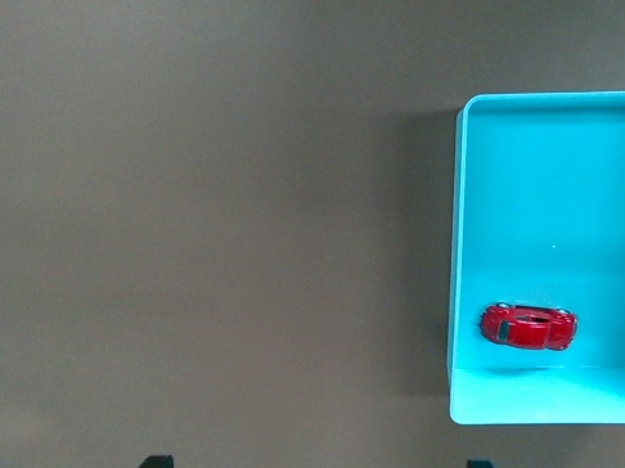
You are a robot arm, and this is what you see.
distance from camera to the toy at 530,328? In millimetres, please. 542 mm
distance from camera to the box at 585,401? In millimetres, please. 532 mm
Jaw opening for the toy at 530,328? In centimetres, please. 4.9 cm
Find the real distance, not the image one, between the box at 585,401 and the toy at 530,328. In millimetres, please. 97 mm
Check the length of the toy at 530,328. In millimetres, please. 103 mm
